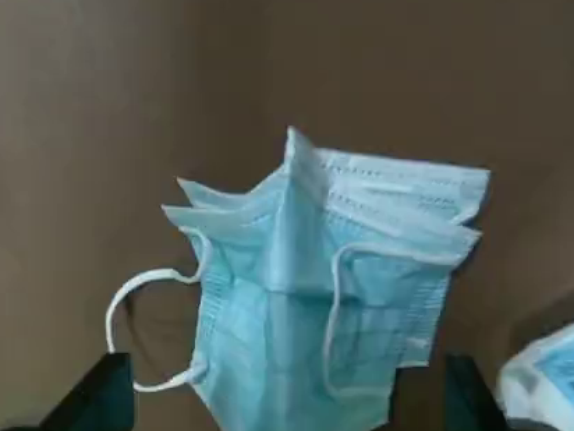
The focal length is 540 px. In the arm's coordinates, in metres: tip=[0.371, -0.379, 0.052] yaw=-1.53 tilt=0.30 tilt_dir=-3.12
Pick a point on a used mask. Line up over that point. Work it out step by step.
Used mask: at (314, 289)
Where the gripper would land: (298, 289)
Error right in the picture ≈ 0.005 m
Error up in the picture ≈ -0.002 m
Picture right, in the arm's axes = (cos(yaw), sin(yaw)) = (cos(-1.53), sin(-1.53)) = (0.041, -0.999)
Picture up, in the arm's axes = (-sin(yaw), cos(yaw)) = (0.999, 0.041)
Move = error right × picture right + error up × picture up = 0.005 × (0.041, -0.999) + (-0.002) × (0.999, 0.041) = (-0.002, -0.005) m
Target = tip + move = (0.371, -0.379) + (-0.002, -0.005) = (0.369, -0.384) m
Distance to move = √((-0.002)² + (-0.005)²) = 0.005 m
Lined up before the move (within 0.02 m)? 0.005 < 0.02, so yes
